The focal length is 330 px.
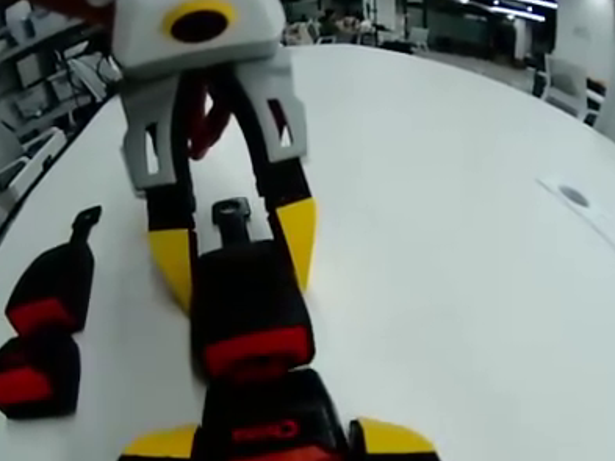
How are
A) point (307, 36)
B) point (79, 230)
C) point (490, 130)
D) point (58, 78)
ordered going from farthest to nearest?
point (307, 36)
point (58, 78)
point (490, 130)
point (79, 230)

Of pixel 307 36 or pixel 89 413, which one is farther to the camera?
pixel 307 36

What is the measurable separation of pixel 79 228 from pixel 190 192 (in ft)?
0.48

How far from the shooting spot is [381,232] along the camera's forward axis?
0.724 feet

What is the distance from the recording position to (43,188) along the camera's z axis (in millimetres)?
335

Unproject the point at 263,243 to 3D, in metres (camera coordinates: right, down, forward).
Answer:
(-0.023, 0.006, 0.172)

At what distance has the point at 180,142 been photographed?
0.16 meters

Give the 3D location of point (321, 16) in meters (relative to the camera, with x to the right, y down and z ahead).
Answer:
(0.377, -3.939, 5.121)

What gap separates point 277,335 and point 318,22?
5822mm

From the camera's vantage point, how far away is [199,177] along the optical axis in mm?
299

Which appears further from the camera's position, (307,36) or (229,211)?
(307,36)

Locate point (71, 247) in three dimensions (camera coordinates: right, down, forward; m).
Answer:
(-0.154, 0.006, 0.177)

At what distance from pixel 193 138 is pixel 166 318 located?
0.11 meters

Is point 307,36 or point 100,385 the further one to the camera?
point 307,36

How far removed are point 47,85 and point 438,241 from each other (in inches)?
99.54

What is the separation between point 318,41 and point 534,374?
564.7cm

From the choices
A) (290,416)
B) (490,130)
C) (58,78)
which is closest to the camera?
(290,416)

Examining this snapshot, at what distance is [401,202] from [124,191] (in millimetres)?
255

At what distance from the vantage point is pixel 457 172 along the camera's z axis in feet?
0.98

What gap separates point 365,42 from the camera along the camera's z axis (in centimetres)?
477.9

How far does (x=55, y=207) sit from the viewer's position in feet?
0.93

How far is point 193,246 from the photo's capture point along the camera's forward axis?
0.16 metres

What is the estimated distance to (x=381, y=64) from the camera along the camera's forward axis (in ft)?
2.95
